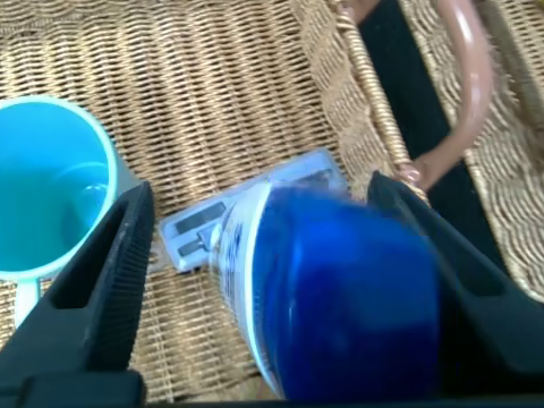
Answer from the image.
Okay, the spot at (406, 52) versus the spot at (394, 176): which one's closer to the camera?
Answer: the spot at (394, 176)
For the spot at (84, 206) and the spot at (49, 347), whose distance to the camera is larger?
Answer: the spot at (84, 206)
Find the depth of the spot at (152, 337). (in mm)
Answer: 225 mm
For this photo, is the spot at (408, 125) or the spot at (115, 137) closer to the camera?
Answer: the spot at (115, 137)
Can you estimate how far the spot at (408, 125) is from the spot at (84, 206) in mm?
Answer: 243 mm
